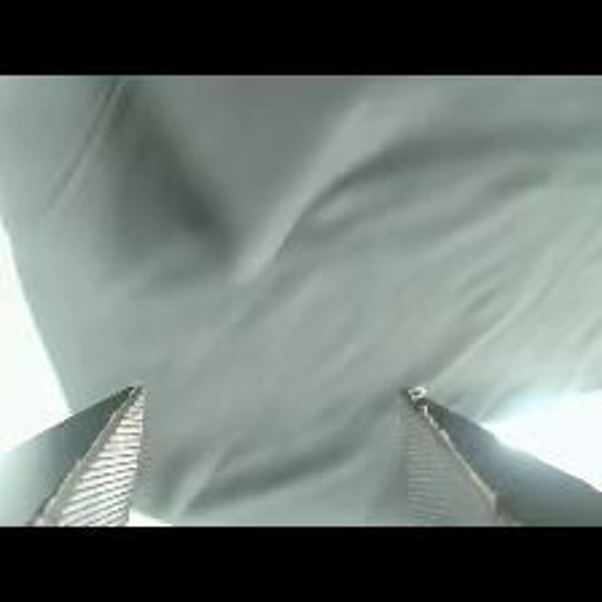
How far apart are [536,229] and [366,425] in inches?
5.24

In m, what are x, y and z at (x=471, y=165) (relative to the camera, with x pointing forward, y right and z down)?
(0.250, 0.074, -0.057)

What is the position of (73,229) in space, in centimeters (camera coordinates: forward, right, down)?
(18.9, -6.0, -2.4)

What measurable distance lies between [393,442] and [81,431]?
0.997 ft

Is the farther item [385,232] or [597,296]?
[597,296]

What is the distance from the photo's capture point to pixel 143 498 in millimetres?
295

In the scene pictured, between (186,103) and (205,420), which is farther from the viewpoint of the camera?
(205,420)

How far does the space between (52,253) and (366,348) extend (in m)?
0.16

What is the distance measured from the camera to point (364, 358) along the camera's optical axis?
30.6 centimetres

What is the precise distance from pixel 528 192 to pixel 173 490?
0.21 m

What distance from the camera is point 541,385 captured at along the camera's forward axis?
42.5 cm

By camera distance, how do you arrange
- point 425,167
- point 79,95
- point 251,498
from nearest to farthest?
point 79,95 → point 425,167 → point 251,498

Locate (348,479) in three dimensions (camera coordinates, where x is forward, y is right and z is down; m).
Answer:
(0.382, 0.040, 0.100)

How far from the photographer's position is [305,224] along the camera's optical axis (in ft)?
0.75

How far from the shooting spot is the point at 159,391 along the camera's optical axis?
253 millimetres

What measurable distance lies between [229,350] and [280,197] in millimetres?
70

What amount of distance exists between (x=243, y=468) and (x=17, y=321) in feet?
0.51

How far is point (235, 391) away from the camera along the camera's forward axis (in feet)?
0.90

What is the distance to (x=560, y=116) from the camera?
255 millimetres

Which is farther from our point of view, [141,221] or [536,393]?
[536,393]

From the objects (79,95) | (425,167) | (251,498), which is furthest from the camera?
(251,498)

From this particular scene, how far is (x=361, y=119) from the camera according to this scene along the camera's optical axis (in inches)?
8.26

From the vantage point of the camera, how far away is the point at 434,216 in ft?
0.85
